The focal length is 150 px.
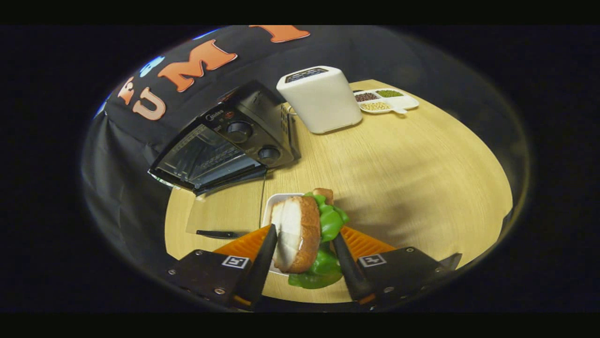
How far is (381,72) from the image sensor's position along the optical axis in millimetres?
470

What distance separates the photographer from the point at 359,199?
21.0 centimetres

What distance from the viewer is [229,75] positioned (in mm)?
454

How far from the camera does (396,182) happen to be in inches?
7.66

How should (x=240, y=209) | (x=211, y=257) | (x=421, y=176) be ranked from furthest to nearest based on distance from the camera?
(x=240, y=209)
(x=421, y=176)
(x=211, y=257)

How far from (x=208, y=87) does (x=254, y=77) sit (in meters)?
0.226

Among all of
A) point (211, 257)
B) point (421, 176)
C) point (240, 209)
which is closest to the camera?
point (211, 257)

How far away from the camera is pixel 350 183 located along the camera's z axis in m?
0.226

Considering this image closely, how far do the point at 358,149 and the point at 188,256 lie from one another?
272 mm

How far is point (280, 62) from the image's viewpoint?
443 mm

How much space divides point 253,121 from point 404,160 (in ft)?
0.756

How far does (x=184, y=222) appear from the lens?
0.407 metres

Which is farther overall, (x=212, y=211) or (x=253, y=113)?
(x=212, y=211)

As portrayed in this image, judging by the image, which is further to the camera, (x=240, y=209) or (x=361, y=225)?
(x=240, y=209)

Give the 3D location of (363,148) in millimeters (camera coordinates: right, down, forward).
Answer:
(101, -53, 246)

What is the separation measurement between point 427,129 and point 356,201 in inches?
8.25

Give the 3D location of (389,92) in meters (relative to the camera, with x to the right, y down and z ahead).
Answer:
(0.245, -0.270, 0.326)

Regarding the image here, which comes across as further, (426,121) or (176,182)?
(176,182)

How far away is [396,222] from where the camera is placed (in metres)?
0.172

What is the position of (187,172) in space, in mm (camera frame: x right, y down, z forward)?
(-338, -7, 352)

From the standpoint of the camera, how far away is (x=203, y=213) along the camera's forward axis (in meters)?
0.364

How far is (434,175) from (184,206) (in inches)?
28.46

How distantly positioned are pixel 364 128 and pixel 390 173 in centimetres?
11.6
